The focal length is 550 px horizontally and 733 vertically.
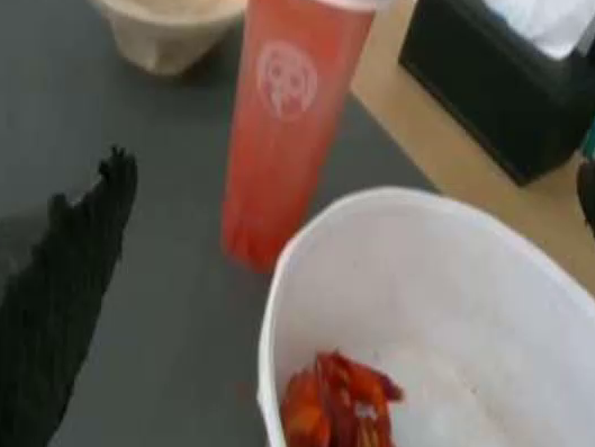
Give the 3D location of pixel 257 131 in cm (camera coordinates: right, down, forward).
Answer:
(-2.5, -4.4, 33.9)

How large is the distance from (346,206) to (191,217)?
14.2 cm

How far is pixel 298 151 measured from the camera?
342 mm

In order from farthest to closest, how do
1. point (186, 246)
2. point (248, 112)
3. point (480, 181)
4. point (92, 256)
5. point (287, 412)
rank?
point (480, 181)
point (186, 246)
point (248, 112)
point (287, 412)
point (92, 256)

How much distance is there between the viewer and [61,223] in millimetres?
94

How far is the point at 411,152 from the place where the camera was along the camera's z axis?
0.551 meters

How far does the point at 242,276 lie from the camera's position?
15.61 inches

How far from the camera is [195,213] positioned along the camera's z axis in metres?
0.419

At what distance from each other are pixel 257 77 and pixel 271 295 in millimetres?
107

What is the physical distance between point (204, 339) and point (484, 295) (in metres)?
0.186

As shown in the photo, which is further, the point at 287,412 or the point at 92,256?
the point at 287,412

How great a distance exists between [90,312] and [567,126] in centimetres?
59.2

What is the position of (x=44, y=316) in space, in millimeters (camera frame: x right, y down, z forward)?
(-40, 11, 88)

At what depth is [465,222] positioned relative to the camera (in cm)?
35.3

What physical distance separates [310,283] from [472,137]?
0.363 metres

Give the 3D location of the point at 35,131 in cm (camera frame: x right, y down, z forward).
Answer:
(-20.1, -5.4, 42.2)

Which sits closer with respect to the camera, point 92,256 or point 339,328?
point 92,256

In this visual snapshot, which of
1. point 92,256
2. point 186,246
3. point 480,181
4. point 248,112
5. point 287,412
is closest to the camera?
point 92,256

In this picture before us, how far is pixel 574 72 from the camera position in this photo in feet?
1.883

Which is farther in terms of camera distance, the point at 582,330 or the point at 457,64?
the point at 457,64

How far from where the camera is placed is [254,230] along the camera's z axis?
1.248 feet

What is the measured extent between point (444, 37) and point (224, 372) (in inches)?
16.16

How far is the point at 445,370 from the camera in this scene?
0.380 meters
